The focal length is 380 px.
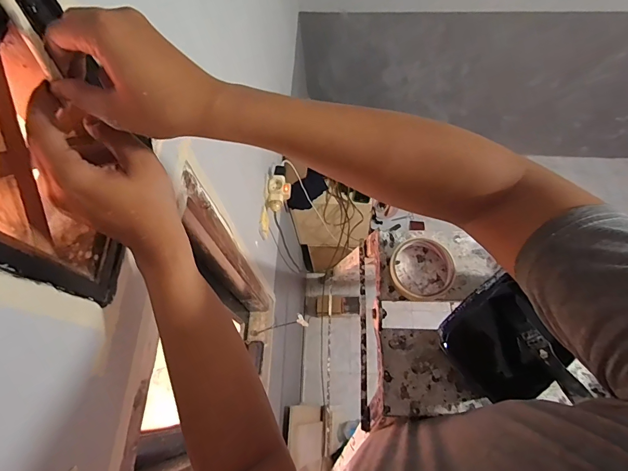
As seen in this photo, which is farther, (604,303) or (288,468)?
(288,468)

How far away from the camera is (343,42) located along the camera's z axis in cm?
204.1

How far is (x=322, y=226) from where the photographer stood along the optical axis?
5.730 ft

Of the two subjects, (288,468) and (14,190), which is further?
(288,468)

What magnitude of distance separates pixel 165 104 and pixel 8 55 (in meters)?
0.157

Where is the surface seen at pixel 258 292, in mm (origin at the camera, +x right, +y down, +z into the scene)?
(-161, 165, 1081)

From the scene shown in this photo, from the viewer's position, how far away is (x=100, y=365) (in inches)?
14.30

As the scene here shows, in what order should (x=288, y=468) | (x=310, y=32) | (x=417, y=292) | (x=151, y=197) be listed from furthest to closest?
(x=310, y=32) > (x=417, y=292) > (x=288, y=468) > (x=151, y=197)

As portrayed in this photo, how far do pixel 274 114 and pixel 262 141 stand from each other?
2.4 cm

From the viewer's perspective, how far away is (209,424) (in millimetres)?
357

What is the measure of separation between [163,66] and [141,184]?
0.096 meters

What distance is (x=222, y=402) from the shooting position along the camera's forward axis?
36.6 centimetres

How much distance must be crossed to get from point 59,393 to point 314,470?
169.7 centimetres

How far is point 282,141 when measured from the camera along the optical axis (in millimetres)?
308

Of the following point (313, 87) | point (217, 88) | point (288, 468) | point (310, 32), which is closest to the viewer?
point (217, 88)

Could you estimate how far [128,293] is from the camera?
0.408 meters

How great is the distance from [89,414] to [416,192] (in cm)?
36.5

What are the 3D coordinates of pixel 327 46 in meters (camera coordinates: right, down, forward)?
(0.075, -1.035, 2.052)

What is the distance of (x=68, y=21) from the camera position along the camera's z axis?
0.272 m

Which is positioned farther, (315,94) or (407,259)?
(315,94)

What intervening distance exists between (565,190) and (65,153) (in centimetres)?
40.7

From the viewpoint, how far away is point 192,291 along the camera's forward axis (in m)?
0.358

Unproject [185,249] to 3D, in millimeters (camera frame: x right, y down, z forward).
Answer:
(-120, 13, 352)
